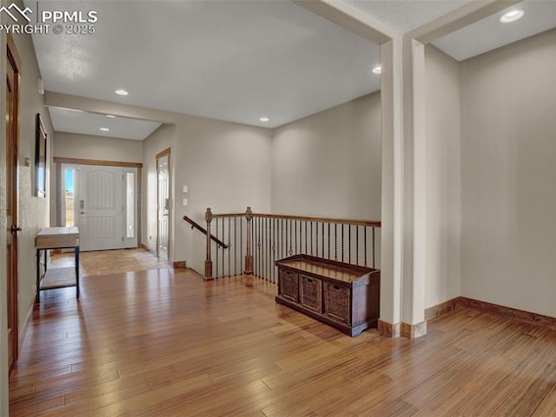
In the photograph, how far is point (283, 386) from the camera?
2.02 m

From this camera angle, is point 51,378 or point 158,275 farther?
point 158,275

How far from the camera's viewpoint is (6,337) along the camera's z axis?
133cm

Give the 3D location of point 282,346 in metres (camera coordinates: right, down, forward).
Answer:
(0.04, 1.11, 2.57)

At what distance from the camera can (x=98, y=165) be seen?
7.69 m

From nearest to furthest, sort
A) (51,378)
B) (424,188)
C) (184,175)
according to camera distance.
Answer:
(51,378) → (424,188) → (184,175)

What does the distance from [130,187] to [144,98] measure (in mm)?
3916

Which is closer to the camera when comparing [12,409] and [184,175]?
[12,409]

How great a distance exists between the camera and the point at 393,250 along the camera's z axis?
273 centimetres

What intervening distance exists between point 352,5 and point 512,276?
9.57ft

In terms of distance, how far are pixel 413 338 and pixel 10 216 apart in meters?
3.13

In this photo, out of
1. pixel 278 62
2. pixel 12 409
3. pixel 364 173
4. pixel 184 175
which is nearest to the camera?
pixel 12 409

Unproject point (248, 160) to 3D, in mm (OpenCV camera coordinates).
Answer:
(-572, -944, 6315)

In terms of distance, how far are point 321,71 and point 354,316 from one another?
274cm

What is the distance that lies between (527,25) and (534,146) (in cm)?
108

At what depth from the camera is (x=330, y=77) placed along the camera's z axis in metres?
3.94

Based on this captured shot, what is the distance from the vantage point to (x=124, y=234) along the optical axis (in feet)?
26.3

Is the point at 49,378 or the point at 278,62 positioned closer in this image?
the point at 49,378

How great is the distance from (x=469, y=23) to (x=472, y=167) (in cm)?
153

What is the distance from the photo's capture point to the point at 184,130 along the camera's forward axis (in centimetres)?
559

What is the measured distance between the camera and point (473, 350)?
2476 millimetres

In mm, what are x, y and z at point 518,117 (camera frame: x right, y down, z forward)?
(2358, -895, 3066)

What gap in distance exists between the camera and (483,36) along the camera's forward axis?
2976mm
